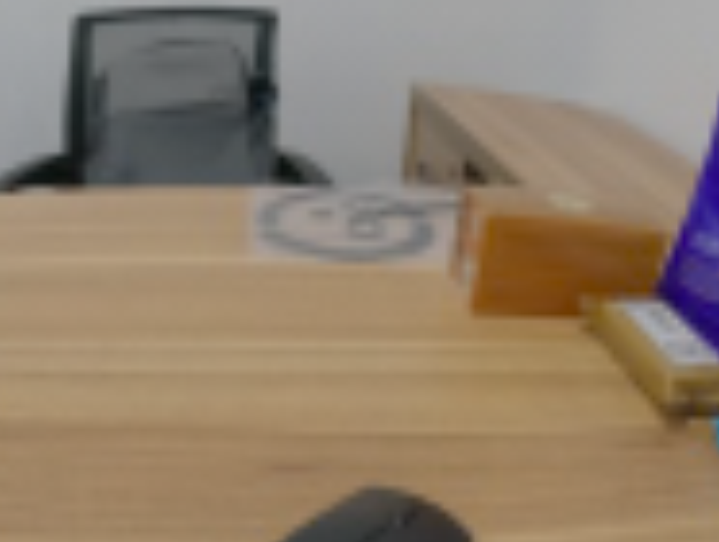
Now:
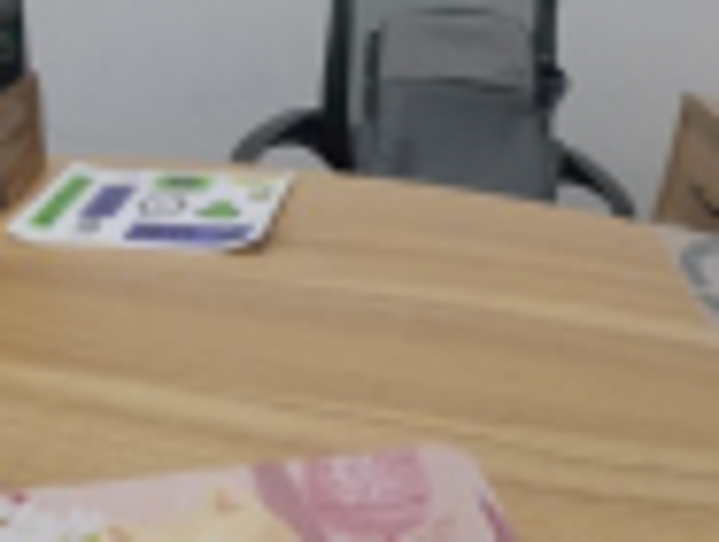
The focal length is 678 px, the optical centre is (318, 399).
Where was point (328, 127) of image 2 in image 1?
[67, 167]
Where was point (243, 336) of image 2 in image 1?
out of view
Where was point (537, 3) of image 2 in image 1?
[258, 25]
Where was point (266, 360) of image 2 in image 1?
out of view
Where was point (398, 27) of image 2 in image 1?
[120, 67]
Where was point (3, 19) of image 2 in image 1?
out of view
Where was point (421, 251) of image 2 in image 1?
[13, 235]
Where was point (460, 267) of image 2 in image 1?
[37, 241]
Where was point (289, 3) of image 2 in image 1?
[58, 60]
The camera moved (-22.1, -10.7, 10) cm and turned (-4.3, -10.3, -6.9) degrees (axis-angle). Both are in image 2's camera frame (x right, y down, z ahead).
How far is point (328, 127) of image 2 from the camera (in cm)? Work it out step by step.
Same point in image 1: (67, 167)
Lens distortion: too large to triangulate
Depth ≈ 116.3 cm
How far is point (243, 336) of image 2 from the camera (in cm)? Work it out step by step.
Same point in image 1: out of view, so can't triangulate
Depth ≈ 37.9 cm
